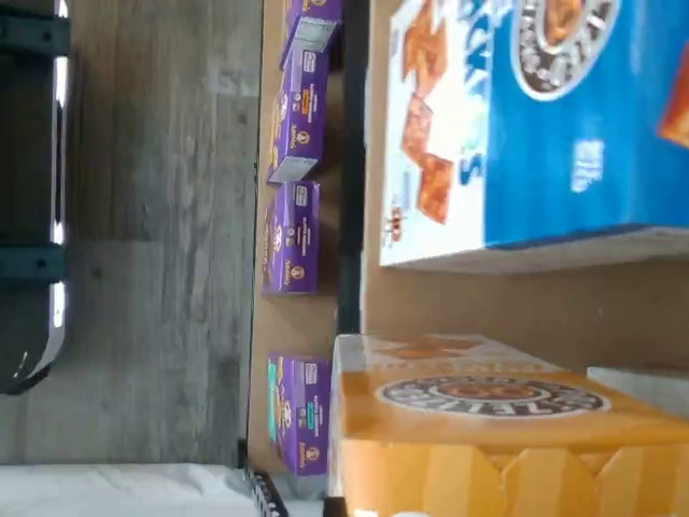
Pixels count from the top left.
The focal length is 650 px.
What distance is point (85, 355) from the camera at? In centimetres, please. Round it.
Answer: approximately 100 cm
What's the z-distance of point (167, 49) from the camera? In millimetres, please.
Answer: approximately 1058 mm
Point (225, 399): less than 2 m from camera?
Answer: yes
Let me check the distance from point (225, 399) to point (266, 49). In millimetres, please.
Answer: approximately 563 mm
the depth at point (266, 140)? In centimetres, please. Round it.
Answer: approximately 102 cm
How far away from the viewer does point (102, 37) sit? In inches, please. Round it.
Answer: approximately 41 in
